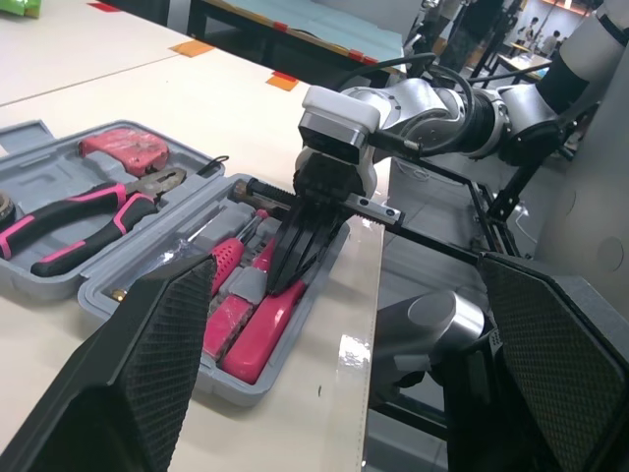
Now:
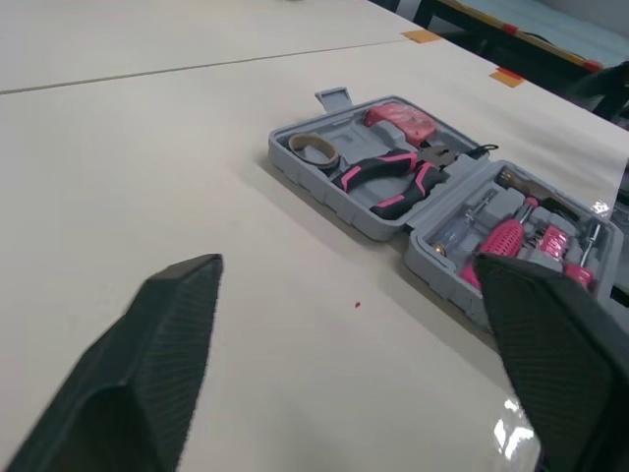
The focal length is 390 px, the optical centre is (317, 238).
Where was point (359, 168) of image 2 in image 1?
[31, 218]
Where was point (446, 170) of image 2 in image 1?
[165, 197]
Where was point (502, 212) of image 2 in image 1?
[219, 233]
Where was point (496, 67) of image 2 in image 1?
[272, 71]
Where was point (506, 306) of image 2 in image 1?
on the gripper
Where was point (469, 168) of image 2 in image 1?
[194, 190]
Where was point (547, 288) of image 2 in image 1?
on the gripper
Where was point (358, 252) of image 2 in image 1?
[20, 320]
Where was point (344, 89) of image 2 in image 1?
[39, 123]
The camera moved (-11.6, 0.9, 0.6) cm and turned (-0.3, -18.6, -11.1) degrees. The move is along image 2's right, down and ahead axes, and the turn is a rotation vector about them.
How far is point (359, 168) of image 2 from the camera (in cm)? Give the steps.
Match in image 1: (31, 218)
Lens distortion: small
Corrected for the turn = (31, 218) rotated by (0.3, 18.6, 11.1) degrees = (200, 184)
Shift in x = 200 - 359 = -159 px
Pixels from centre = 200 - 317 = -117 px
Depth = (focal length · move right - pixels from centre · move ahead) / shift = (390 · (-11.6) - (-117) · 0.6) / (-159) = (-4524 - (-70.2)) / (-159) = -4453.8 / (-159) = 28.0 cm
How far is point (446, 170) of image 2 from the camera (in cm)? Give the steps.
Match in image 1: (165, 197)
Lens distortion: small
Corrected for the turn = (165, 197) rotated by (0.3, 18.6, 11.1) degrees = (308, 183)
Shift in x = 308 - 446 = -138 px
Pixels from centre = 308 - 317 = -9 px
Depth = (focal length · move right - pixels from centre · move ahead) / shift = (390 · (-11.6) - (-9) · 0.6) / (-138) = (-4524 - (-5.4)) / (-138) = -4518.6 / (-138) = 32.7 cm
